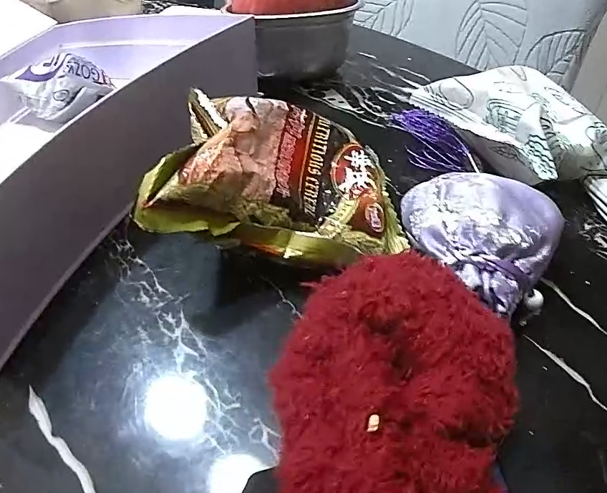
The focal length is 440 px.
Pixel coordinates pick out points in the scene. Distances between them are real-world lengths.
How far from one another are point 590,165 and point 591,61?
142.7 cm

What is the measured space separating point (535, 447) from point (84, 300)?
0.591 ft

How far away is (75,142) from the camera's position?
16.2 centimetres

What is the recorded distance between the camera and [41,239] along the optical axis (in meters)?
0.159

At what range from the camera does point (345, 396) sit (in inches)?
3.33

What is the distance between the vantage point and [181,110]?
0.709ft

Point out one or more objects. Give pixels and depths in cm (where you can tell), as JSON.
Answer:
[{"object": "fuzzy dark red sock", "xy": [397, 466], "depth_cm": 7.1}, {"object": "open lavender box", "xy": [3, 180]}]

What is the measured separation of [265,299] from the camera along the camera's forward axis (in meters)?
0.163

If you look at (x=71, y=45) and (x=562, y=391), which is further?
(x=71, y=45)

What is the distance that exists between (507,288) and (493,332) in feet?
0.140

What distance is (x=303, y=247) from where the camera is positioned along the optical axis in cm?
15.7

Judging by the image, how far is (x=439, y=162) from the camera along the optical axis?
22.0 cm

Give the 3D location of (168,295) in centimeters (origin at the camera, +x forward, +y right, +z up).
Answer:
(16.7, -5.3, -1.8)

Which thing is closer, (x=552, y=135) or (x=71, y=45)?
(x=552, y=135)

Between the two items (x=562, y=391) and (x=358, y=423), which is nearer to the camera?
(x=358, y=423)

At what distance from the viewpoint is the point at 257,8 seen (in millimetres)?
247

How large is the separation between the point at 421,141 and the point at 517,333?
12.8cm

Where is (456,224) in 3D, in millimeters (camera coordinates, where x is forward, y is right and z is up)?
(147, 53, 9)
